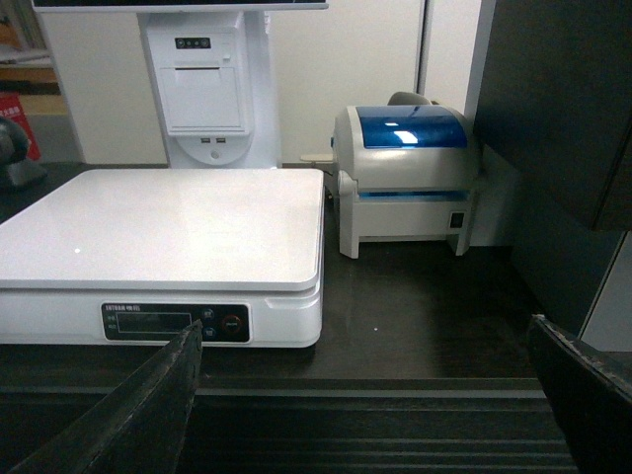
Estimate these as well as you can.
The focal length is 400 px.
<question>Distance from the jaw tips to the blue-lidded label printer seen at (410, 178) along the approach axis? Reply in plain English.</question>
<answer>To be level with the blue-lidded label printer seen at (410, 178), the gripper must still advance 0.381 meters.</answer>
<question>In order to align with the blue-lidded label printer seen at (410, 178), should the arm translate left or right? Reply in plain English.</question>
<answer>With the gripper as reference, the blue-lidded label printer seen at (410, 178) sits to the right.</answer>
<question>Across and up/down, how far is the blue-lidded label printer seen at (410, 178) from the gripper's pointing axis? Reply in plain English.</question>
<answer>The in-plane displacement from the gripper axis to the blue-lidded label printer seen at (410, 178) amounts to 0.090 meters to the right and 0.100 meters down.</answer>
